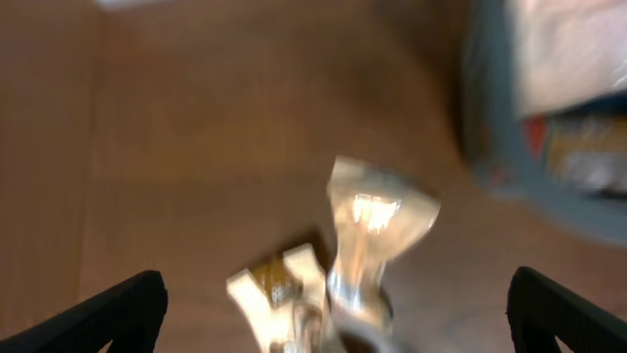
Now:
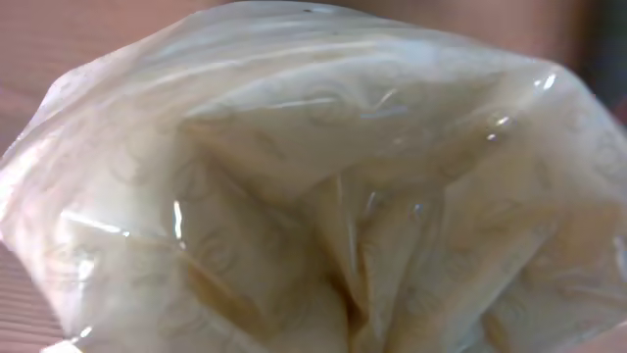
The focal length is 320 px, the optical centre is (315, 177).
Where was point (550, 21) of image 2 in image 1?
[449, 81]
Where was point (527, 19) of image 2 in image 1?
[437, 83]
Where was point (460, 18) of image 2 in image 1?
[403, 89]
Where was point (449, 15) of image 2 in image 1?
[396, 89]
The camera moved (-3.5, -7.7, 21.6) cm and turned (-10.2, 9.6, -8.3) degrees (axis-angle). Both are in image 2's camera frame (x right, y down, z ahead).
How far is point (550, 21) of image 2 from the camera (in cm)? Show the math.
Same point in image 1: (449, 81)
Lens distortion: small
Without the rotation = (449, 81) rotated by (10.2, -9.6, 8.3) degrees = (412, 40)
Shift in x = 412 - 550 = -138 px
Pixels from centre = 412 - 315 = 97 px
Depth = (focal length * move right - pixels from centre * move ahead) / shift = (320 * (-3.5) - 97 * 21.6) / (-138) = (-1120 - 2095.2) / (-138) = -3215.2 / (-138) = 23.3 cm
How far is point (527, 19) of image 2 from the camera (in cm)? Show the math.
Same point in image 1: (437, 83)
Lens distortion: small
Without the rotation = (437, 83) rotated by (10.2, -9.6, 8.3) degrees = (401, 40)
Shift in x = 401 - 527 = -126 px
Pixels from centre = 401 - 315 = 86 px
Depth = (focal length * move right - pixels from centre * move ahead) / shift = (320 * (-3.5) - 86 * 21.6) / (-126) = (-1120 - 1857.6) / (-126) = -2977.6 / (-126) = 23.6 cm
